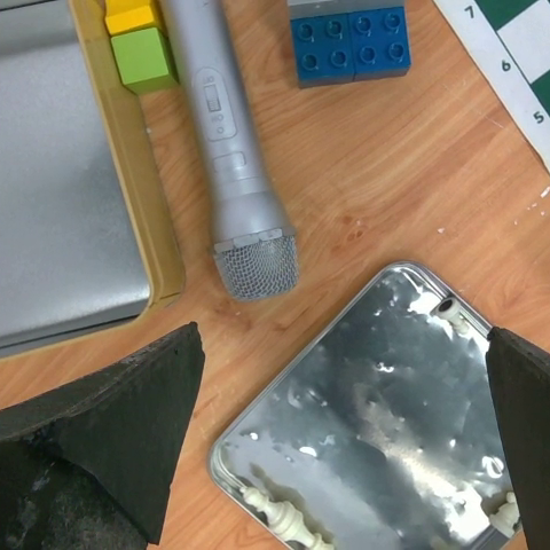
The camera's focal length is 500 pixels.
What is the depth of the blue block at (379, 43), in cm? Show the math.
Physical size: about 3.1 cm
Endpoints: (352, 46), (408, 40)
Size in the image = sqrt((408 - 352)^2 + (46 - 40)^2) = 56 px
Depth = focal length * physical size / size in the image = 500 * 3.1 / 56 = 27.7 cm
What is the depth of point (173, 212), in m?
0.29
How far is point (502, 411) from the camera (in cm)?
13.5
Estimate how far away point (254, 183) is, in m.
0.26
